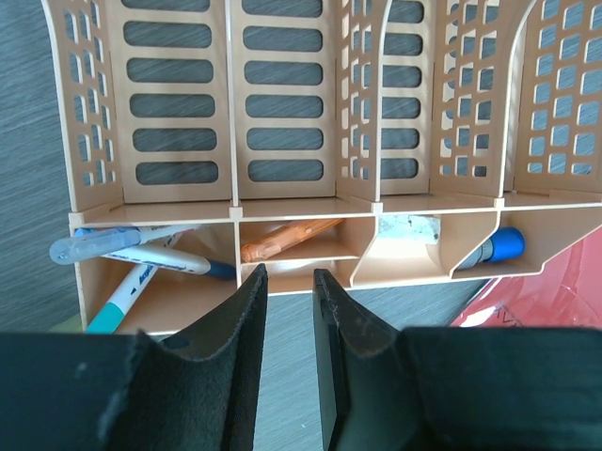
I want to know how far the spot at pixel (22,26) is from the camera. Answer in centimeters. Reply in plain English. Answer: The z-distance from the camera to the spot at pixel (22,26) is 23.8 cm.
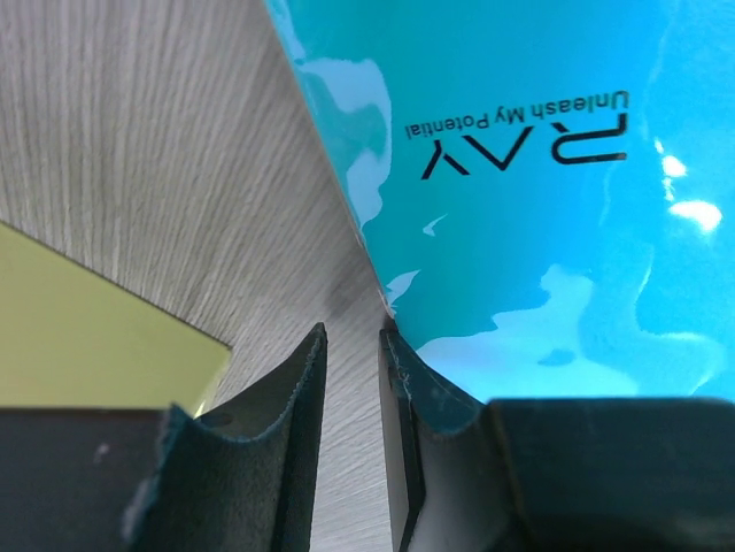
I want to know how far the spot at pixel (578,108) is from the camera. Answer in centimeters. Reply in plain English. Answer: The z-distance from the camera to the spot at pixel (578,108) is 8.1 cm.
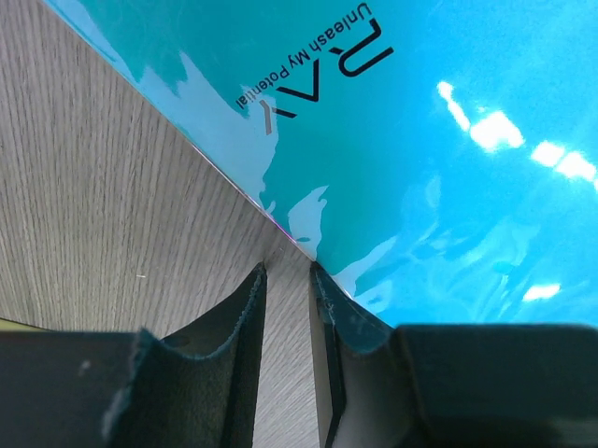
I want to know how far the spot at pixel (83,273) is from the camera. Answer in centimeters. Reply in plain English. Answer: The z-distance from the camera to the spot at pixel (83,273) is 16.9 cm.
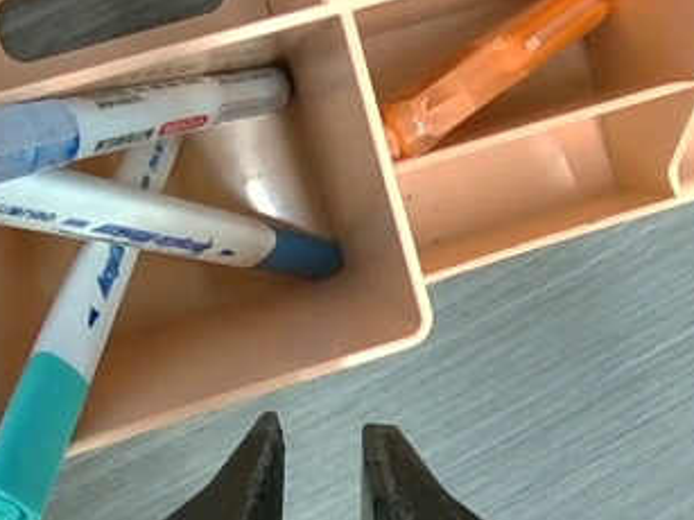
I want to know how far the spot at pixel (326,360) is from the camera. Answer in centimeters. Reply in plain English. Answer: The z-distance from the camera to the spot at pixel (326,360) is 15.3 cm.
